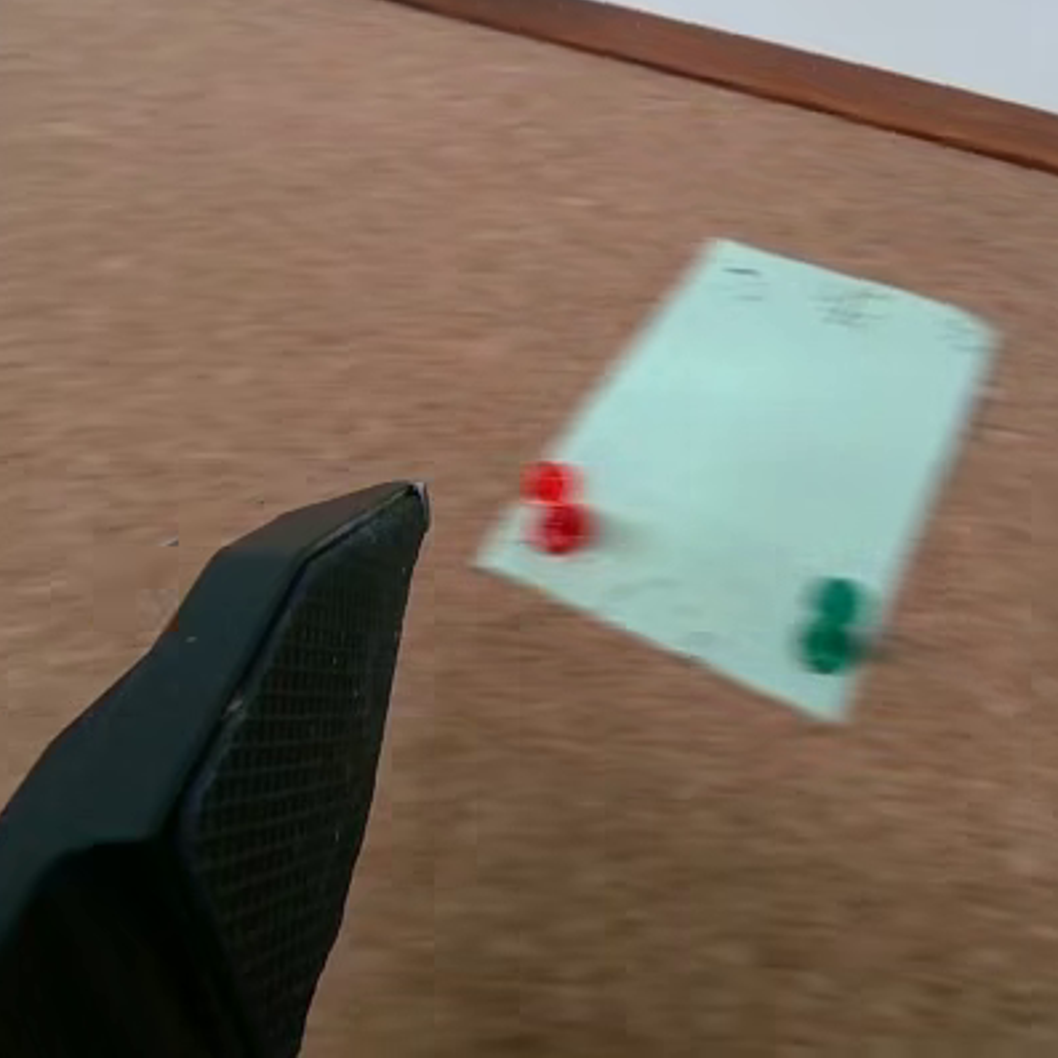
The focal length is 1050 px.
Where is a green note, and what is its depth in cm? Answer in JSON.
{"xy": [744, 470], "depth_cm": 14.6}
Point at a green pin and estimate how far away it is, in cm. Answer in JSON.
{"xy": [827, 624], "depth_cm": 13.0}
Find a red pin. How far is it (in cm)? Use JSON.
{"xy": [552, 510], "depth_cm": 13.4}
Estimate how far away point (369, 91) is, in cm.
20.8
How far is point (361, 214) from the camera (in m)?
0.18
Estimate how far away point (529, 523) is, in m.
0.14
